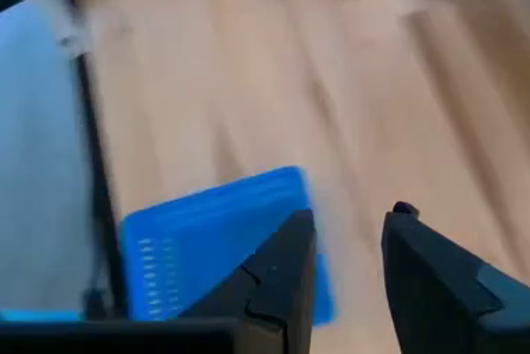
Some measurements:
(1) What vertical jog, in the tool frame, puts the fingertips in line with the blue basket near x=190, y=238, in centimetres?
Solution: 15.4 down
(2) The blue basket near x=190, y=238: how far in front of the fingers, along the direction the hand points, in centimetres? Just the number.
Solution: 24.2
(3) can u tell if the blue basket near x=190, y=238 is left or right of gripper
Solution: left
